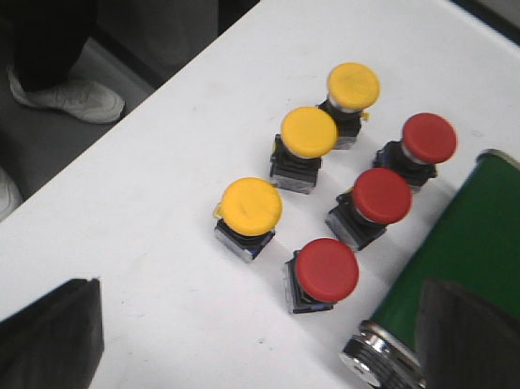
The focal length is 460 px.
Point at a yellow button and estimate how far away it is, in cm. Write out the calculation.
Position in the image: (310, 131)
Edges: (289, 112), (328, 151)
Size in pixels = sqrt((328 - 289)^2 + (151 - 112)^2) = 55 px
Real size: about 3.8 cm
Depth = focal length * real size / size in pixels = 460 * 3.8 / 55 = 31.8 cm
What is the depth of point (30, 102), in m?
1.133
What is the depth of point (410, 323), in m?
0.275
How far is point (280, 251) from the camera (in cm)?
35.4
